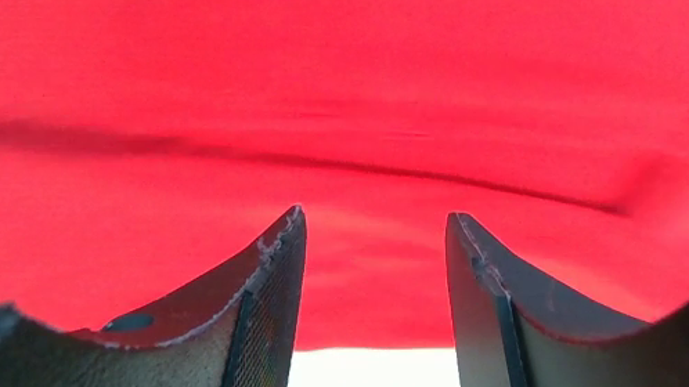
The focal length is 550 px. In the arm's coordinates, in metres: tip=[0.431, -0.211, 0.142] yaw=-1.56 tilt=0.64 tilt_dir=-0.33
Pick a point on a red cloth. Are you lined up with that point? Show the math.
Red cloth: at (198, 44)
Going straight down, the gripper lands at: (320, 120)
Gap right in the picture ≈ -0.053 m
Gap up in the picture ≈ 0.038 m
Picture right, in the arm's axes = (cos(yaw), sin(yaw)) = (cos(-1.56), sin(-1.56)) = (0.011, -1.000)
Picture up, in the arm's axes = (-sin(yaw), cos(yaw)) = (1.000, 0.011)
Move = gap right · picture right + gap up · picture up = -0.053 · (0.011, -1.000) + 0.038 · (1.000, 0.011) = (0.037, 0.053) m
Target = tip + move = (0.431, -0.211) + (0.037, 0.053) = (0.468, -0.158) m
Length of the move = √(0.037² + 0.053²) = 0.065 m
Lined up (within 0.02 m)? 0.065 ≥ 0.02, so no
